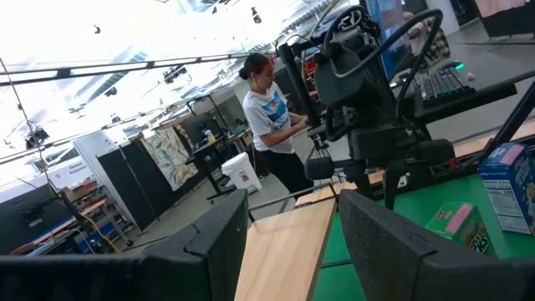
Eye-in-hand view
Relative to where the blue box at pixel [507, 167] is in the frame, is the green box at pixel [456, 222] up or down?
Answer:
Down.
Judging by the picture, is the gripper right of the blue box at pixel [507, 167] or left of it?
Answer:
Left.
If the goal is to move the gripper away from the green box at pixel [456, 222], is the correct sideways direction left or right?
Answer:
Left.
